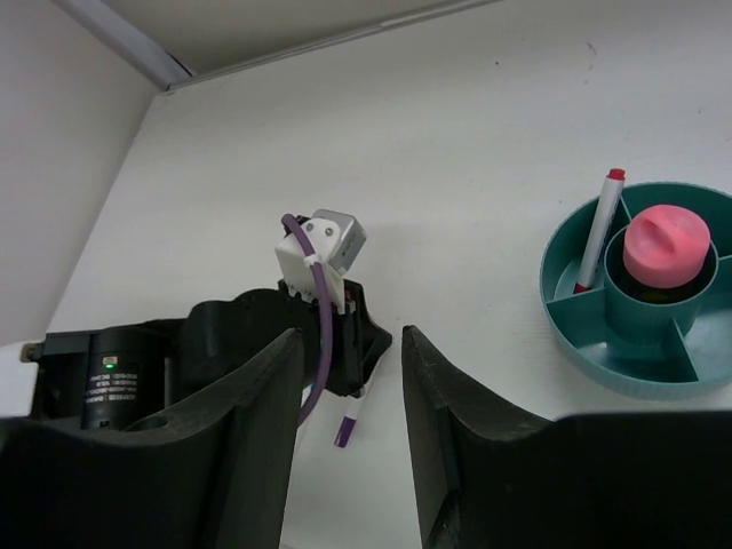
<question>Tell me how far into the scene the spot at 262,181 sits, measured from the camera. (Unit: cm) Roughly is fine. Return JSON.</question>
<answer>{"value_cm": 67}</answer>
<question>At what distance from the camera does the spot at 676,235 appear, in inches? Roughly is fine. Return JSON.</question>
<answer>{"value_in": 10}</answer>
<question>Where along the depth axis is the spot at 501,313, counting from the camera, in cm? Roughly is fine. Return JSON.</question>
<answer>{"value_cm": 44}</answer>
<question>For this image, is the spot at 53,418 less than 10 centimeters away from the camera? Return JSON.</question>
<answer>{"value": false}</answer>
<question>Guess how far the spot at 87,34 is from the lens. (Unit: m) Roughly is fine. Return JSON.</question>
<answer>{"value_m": 0.85}</answer>
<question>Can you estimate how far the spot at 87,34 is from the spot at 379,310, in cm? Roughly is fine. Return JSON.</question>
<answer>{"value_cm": 82}</answer>
